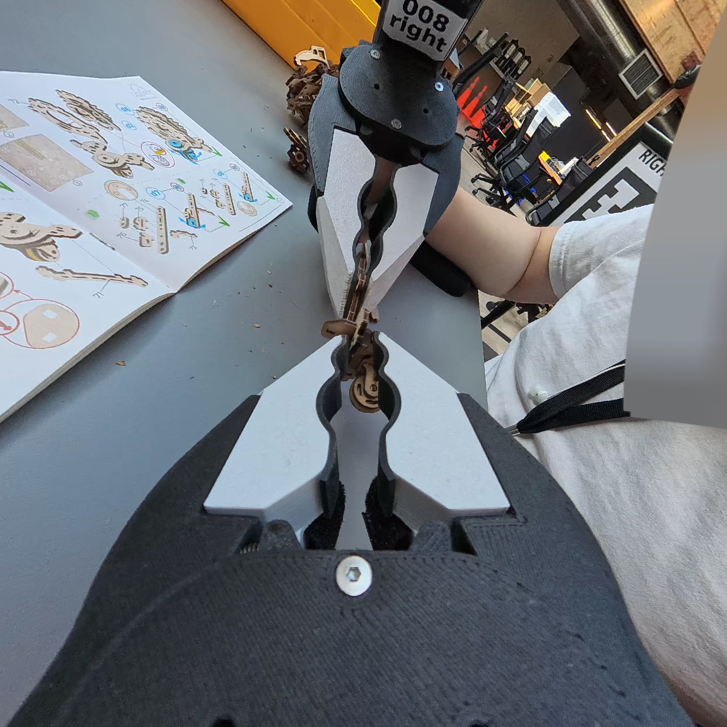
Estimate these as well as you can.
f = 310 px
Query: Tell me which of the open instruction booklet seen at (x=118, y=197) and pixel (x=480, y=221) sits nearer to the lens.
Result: the open instruction booklet seen at (x=118, y=197)
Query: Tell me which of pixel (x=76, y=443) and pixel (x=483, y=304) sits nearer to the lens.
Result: pixel (x=76, y=443)
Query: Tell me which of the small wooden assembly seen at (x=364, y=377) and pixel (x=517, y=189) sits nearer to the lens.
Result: the small wooden assembly seen at (x=364, y=377)
